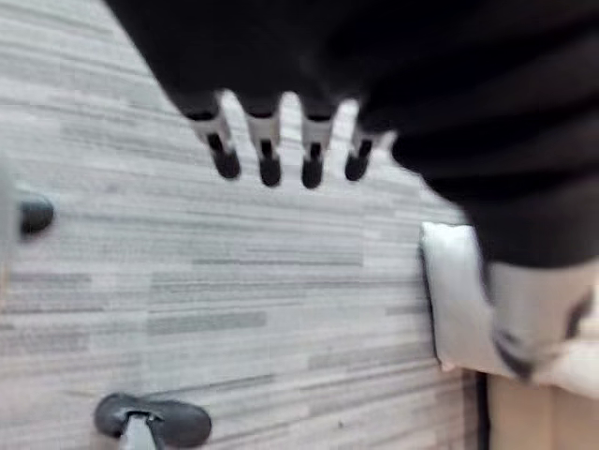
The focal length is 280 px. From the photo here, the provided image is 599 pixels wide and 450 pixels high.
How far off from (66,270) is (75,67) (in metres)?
0.347

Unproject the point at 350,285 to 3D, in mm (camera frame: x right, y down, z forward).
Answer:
(104, 123, 670)

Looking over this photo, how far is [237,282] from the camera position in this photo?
0.562 meters

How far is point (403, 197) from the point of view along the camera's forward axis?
765mm

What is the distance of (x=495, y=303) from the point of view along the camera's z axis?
0.718 ft

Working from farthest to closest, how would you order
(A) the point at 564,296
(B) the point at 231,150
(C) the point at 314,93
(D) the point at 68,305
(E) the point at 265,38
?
(D) the point at 68,305 > (A) the point at 564,296 > (B) the point at 231,150 > (C) the point at 314,93 > (E) the point at 265,38

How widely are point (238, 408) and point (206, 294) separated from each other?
0.731ft

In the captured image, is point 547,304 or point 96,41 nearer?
point 547,304

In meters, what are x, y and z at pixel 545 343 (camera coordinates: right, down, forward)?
(0.182, 0.084, 0.216)

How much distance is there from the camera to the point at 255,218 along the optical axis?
59.0cm

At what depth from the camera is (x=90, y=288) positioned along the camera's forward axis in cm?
46.4

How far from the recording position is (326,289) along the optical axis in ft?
2.107

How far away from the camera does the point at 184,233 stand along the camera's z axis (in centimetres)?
53.1

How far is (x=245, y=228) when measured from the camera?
579 millimetres

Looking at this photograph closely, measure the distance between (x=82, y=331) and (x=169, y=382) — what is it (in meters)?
0.164

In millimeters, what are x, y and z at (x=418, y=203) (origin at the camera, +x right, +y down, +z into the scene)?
(311, -82, 786)

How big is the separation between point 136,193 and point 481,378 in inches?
39.13

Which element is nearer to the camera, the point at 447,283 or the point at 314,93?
the point at 314,93

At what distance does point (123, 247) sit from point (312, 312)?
384mm

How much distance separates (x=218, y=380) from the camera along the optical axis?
52.8 cm

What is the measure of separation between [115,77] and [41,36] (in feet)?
0.404

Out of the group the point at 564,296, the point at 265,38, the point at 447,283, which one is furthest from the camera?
the point at 447,283
